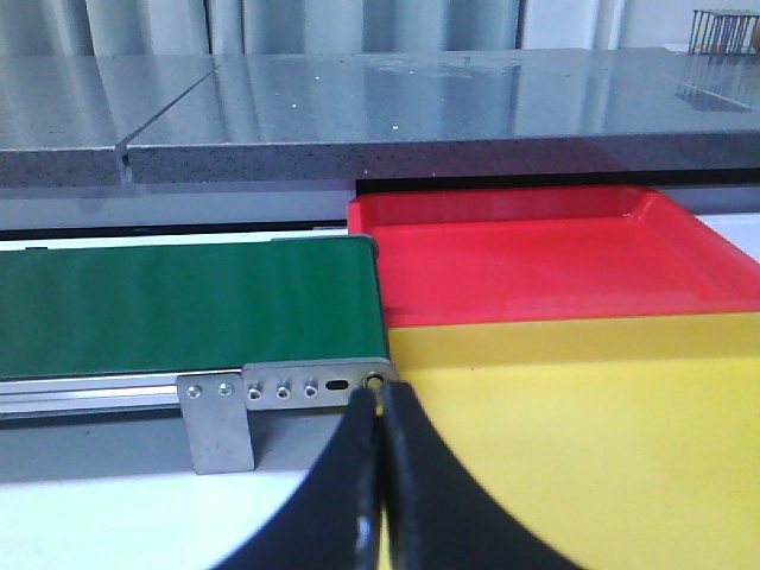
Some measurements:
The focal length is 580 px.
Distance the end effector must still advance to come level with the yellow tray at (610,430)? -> 19.8 centimetres.
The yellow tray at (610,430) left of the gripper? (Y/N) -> N.
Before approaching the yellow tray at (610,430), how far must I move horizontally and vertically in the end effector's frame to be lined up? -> 13.5 centimetres to the right, then 14.1 centimetres down.
